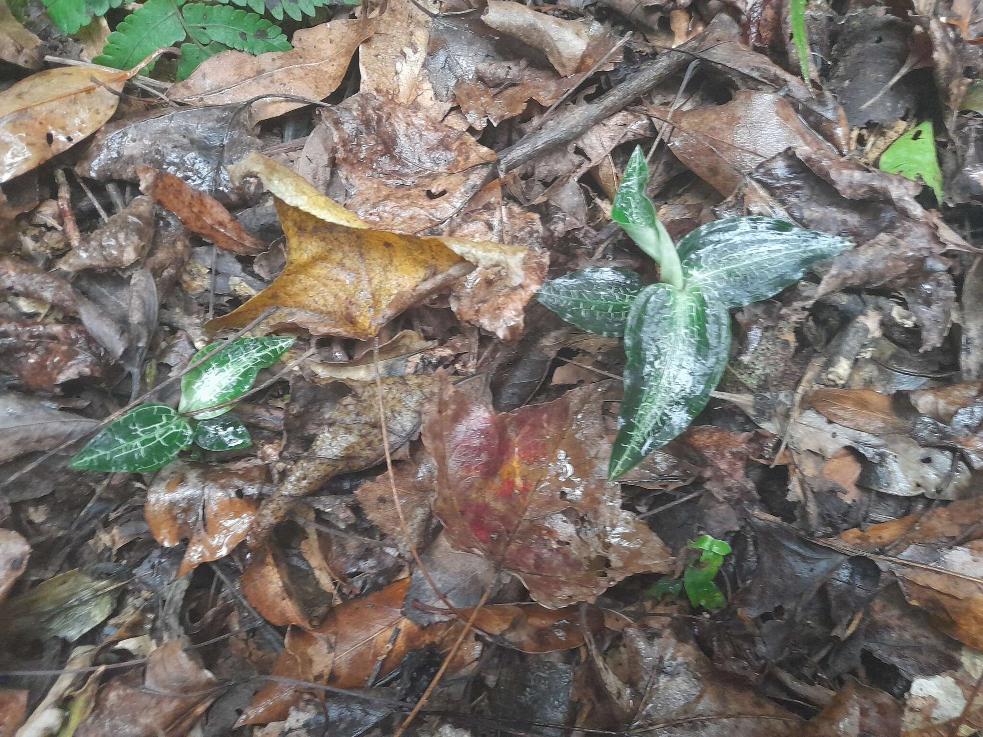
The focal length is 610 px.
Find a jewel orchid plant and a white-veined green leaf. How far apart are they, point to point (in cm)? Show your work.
Jewel orchid plant: pixel (679, 307), depth ≈ 16.9 cm
White-veined green leaf: pixel (667, 369), depth ≈ 16.3 cm
Offset across the image ≈ 1.8 cm
Depth offset = 16.9 - 16.3 = 0.6 cm
Distance = √(offset across the image² + depth offset²) = √(1.8² + 0.6²) = 1.9 cm
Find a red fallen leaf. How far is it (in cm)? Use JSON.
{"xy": [537, 493], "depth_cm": 17.2}
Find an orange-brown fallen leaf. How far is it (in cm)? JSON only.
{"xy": [394, 635], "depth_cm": 17.2}
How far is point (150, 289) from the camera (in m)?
0.196
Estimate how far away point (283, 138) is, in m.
0.224
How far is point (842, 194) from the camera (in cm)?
18.8
